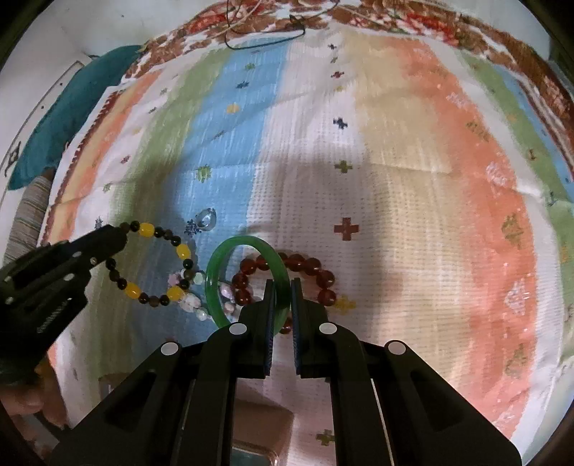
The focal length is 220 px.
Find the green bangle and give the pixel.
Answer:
[248,275]

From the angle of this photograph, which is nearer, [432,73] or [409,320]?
[409,320]

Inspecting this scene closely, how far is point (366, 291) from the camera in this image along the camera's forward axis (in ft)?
0.49

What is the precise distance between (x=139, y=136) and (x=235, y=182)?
0.804 feet

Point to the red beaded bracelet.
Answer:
[308, 268]

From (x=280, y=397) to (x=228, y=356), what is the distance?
0.11 meters

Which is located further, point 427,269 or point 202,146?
point 202,146

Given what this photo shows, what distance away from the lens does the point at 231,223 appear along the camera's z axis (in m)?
0.19

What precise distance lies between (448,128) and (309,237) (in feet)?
0.71

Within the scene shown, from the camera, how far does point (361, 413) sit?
0.133ft

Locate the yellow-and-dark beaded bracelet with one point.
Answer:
[154,265]

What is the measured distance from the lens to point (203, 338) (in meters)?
0.16

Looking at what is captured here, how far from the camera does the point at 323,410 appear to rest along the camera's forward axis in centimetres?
12.3

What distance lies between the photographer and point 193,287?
18.0 centimetres

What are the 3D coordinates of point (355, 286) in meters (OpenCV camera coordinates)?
(0.050, 0.038, 0.153)

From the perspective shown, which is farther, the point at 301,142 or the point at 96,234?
the point at 301,142

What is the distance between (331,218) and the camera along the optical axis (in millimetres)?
175

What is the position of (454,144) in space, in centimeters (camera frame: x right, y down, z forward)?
(18.6, -10.0, 17.7)

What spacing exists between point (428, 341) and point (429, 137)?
0.20 m

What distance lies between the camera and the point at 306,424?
121 mm
